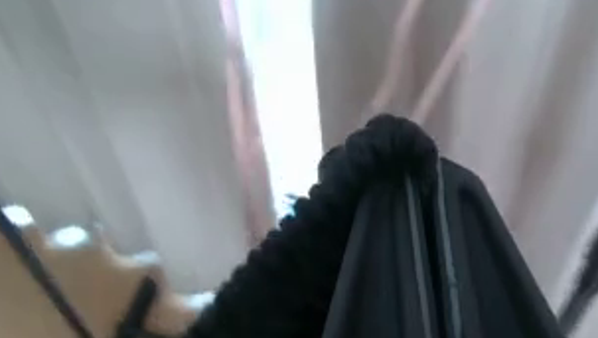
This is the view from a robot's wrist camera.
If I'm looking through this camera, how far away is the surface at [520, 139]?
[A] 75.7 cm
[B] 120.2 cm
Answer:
[A] 75.7 cm
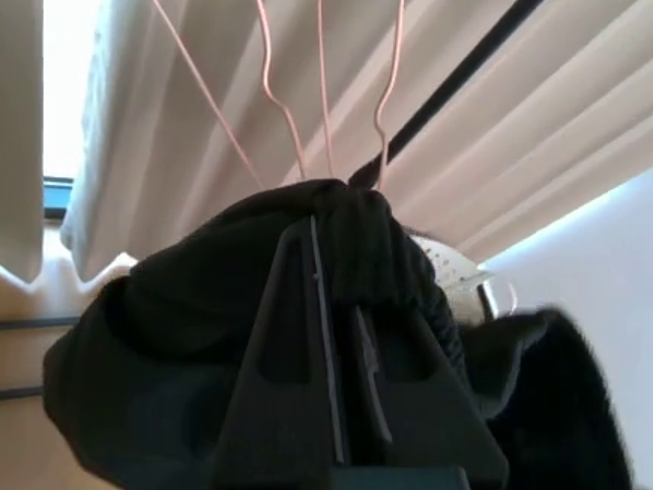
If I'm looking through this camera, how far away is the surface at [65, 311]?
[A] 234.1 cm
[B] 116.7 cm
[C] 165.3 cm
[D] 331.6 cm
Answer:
[B] 116.7 cm
